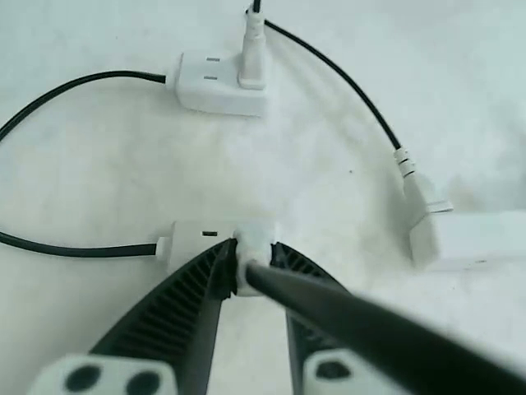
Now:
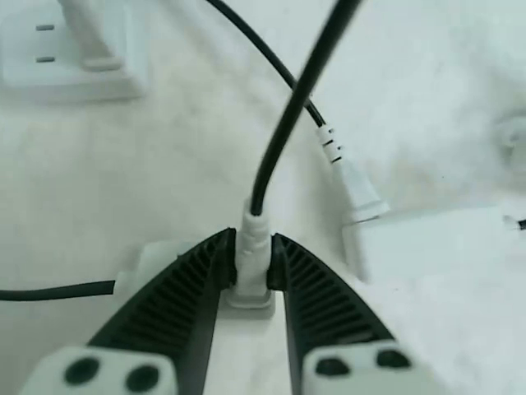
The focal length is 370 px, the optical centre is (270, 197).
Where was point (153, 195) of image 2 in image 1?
[261, 188]
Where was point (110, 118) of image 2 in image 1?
[237, 130]
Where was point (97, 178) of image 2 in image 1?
[221, 170]
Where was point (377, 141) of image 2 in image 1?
[437, 171]
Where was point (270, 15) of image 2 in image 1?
[360, 77]
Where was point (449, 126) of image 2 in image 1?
[493, 168]
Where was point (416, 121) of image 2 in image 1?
[467, 161]
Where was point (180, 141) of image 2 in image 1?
[286, 152]
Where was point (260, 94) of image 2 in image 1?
[349, 127]
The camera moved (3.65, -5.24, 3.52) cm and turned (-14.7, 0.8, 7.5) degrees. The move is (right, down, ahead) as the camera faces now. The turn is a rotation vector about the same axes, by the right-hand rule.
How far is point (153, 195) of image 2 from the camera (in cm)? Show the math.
Match in image 1: (261, 188)
Lens distortion: small
Corrected for the turn = (261, 188) rotated by (14.7, -0.8, -7.5) degrees = (248, 92)
Disparity in y = 92 − 195 = -103 px
Pixels from centre = 92 − 197 = -105 px
Depth = (focal length × move down − pixels from centre × move ahead) ÷ disparity = (370 × (-5.24) − (-105) × 3.52) ÷ (-103) = (-1938.8 − (-369.6)) ÷ (-103) = -1569.2 ÷ (-103) = 15.2 cm
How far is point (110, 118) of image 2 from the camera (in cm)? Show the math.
Match in image 1: (237, 130)
Lens distortion: small
Corrected for the turn = (237, 130) rotated by (14.7, -0.8, -7.5) degrees = (213, 31)
Disparity in x = 213 − 110 = 103 px
Pixels from centre = 213 − 270 = -57 px
Depth = (focal length × move right − pixels from centre × move ahead) ÷ disparity = (370 × 3.65 − (-57) × 3.52) ÷ 103 = (1350.5 − (-200.64)) ÷ 103 = 1551.14 ÷ 103 = 15.1 cm
